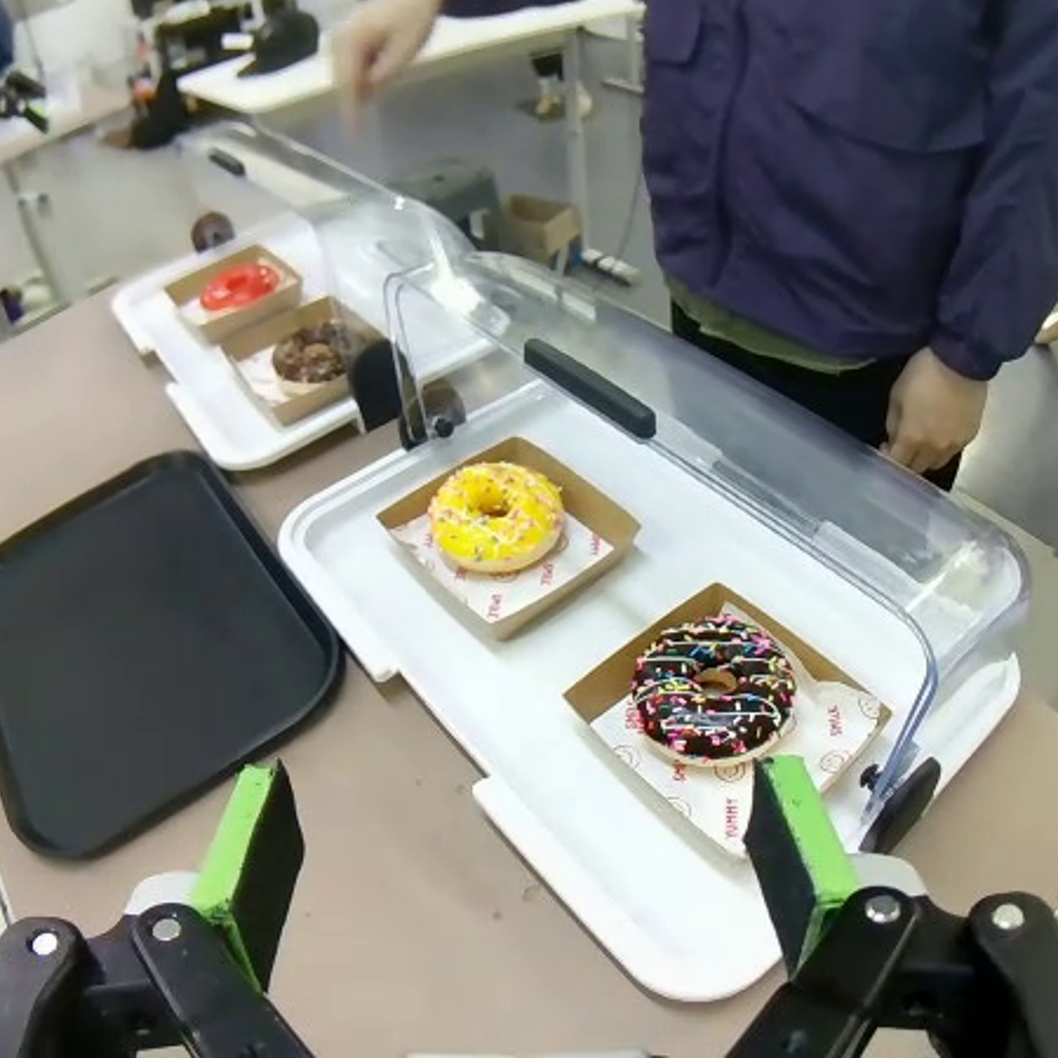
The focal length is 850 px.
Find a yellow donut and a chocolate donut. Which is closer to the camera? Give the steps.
Yellow donut: at (494, 516), depth ≈ 60.1 cm
Chocolate donut: at (713, 687), depth ≈ 46.6 cm
Depths: 46.6 < 60.1
Closer to the camera: chocolate donut
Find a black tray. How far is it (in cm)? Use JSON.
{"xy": [144, 645], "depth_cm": 56.1}
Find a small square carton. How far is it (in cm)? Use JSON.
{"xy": [212, 323], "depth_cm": 82.8}
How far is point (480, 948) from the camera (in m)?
0.403
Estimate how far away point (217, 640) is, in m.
0.562
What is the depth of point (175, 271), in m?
0.940
